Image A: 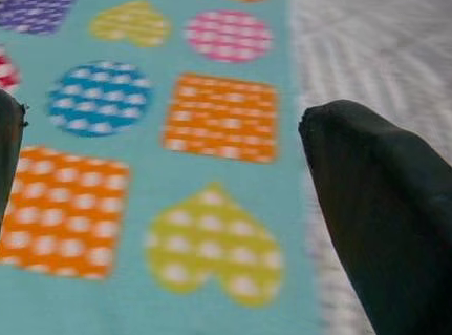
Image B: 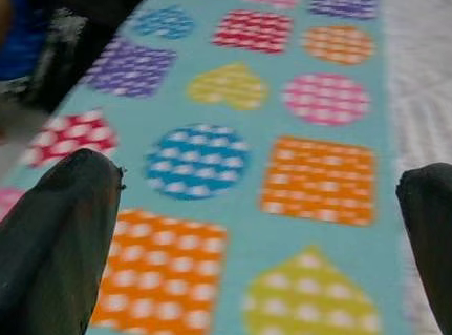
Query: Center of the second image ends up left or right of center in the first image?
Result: left
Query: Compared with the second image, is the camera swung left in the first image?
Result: no
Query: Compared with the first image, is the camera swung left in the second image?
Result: yes
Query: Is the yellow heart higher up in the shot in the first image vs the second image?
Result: yes
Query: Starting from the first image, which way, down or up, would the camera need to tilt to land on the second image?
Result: up
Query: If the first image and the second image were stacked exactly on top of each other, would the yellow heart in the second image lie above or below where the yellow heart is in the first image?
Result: below
